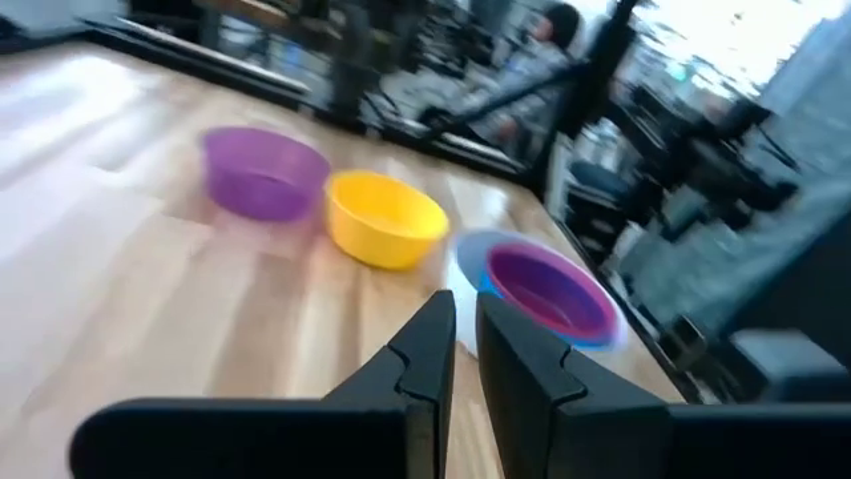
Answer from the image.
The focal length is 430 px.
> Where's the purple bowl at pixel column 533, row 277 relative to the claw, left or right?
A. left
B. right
B.
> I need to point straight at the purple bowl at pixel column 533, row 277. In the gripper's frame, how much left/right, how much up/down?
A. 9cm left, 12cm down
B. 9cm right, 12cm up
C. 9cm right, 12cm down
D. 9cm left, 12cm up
C.
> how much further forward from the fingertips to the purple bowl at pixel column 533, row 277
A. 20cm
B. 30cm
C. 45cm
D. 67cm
B.
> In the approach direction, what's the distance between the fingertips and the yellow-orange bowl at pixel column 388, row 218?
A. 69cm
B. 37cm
B.
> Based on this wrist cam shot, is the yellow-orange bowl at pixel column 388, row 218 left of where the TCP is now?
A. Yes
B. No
A.
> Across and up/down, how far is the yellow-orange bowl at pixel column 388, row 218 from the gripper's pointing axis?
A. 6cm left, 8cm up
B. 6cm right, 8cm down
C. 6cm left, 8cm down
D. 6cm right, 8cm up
C.
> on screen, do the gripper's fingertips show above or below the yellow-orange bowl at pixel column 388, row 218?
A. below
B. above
A.
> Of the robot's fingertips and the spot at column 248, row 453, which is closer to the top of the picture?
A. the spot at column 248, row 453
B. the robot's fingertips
B.
